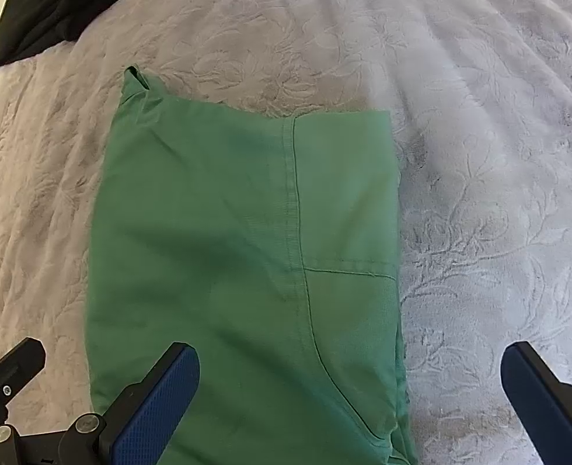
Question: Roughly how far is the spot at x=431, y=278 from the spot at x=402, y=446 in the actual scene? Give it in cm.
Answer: I'd say 11.8 cm.

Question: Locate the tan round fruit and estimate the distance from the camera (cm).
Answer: I'd need a view that shows the tan round fruit, and this one doesn't.

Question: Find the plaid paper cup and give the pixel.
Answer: I can't answer that: there isn't a plaid paper cup in the photo.

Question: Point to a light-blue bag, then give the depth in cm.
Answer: I don't see any light-blue bag in this image.

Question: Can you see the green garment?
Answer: yes

